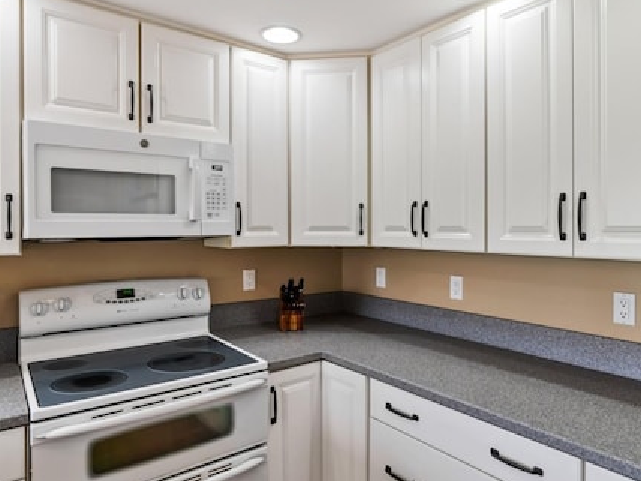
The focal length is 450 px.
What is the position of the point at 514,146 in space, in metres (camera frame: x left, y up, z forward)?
(-0.70, 0.34, 1.59)

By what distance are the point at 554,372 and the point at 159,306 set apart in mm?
1646

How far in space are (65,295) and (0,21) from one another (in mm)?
1009

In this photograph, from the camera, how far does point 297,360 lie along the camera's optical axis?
1.88 m

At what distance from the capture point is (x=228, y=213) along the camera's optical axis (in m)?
2.02

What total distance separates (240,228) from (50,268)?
0.80 metres

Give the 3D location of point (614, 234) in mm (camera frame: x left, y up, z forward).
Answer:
(-892, 19, 1338)

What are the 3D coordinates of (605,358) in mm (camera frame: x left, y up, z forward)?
(-1037, -428, 1614)

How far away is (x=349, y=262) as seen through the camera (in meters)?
2.77

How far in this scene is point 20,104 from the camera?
1.59m

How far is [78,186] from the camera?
1686 millimetres

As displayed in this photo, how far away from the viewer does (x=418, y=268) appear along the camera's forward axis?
2355 mm

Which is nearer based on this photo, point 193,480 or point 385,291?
point 193,480

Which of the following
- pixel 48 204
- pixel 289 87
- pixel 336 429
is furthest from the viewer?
pixel 289 87

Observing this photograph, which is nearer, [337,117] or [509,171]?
[509,171]

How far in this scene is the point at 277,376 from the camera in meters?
1.83

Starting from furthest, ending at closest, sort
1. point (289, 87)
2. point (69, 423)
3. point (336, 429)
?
point (289, 87) → point (336, 429) → point (69, 423)

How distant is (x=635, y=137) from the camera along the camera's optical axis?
127 cm

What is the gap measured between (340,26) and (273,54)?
42cm

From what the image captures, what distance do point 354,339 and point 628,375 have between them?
3.57 ft

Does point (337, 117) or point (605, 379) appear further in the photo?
point (337, 117)

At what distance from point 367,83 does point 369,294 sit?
3.89 feet

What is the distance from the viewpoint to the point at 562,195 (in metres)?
1.46
